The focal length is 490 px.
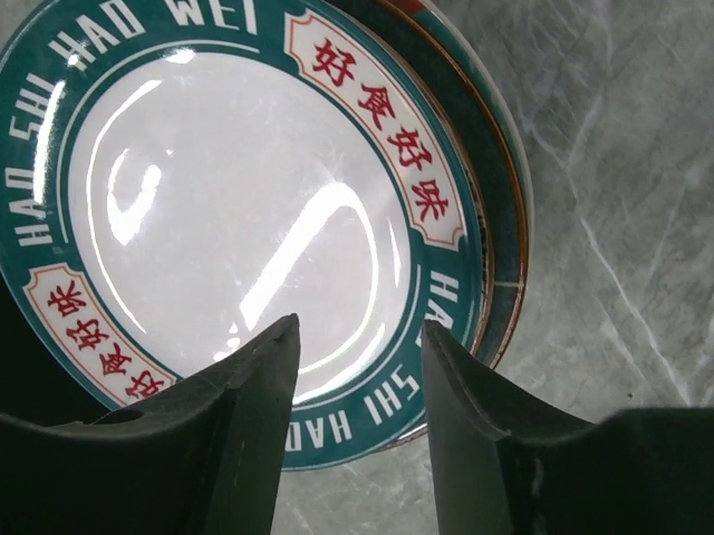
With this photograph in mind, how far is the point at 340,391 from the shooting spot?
20.5 centimetres

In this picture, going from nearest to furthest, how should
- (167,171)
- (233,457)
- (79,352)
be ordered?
(233,457), (167,171), (79,352)

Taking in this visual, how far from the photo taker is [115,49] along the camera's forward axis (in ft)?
0.56

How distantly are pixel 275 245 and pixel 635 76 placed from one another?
151 millimetres

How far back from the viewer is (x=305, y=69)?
165 millimetres

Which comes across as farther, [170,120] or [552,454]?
[170,120]

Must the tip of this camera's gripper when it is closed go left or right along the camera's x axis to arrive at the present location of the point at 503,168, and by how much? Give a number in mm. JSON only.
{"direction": "right", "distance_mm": 47}

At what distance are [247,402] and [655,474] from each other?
2.95 inches

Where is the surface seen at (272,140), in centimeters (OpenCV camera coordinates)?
(-3.2, -4.8, 18.6)

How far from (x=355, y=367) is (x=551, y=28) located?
0.15 metres

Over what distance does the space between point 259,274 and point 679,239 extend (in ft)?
0.57

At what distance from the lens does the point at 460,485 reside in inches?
3.01

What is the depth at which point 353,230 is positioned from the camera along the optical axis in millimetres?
189

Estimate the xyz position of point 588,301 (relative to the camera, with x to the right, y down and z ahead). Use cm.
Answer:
(10.1, 1.5, 20.6)

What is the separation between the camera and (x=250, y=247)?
0.679 ft

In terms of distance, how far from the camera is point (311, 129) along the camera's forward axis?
17.9 centimetres

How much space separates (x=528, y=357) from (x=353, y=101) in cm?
14.2

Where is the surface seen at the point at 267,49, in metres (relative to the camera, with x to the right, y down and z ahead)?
(-0.030, -0.074, 0.164)

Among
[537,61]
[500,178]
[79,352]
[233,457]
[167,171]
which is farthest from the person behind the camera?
[79,352]

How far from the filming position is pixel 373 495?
0.956 ft

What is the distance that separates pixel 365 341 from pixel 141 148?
0.12 metres

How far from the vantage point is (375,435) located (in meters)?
0.20

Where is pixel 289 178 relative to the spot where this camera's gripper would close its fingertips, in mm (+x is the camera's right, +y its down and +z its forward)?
(-27, -53, 41)

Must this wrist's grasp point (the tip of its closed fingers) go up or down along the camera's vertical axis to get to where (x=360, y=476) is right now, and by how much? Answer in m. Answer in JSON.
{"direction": "down", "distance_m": 0.106}

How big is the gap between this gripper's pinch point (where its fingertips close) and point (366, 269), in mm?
46

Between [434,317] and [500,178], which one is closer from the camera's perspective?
[500,178]

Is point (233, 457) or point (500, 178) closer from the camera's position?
point (233, 457)
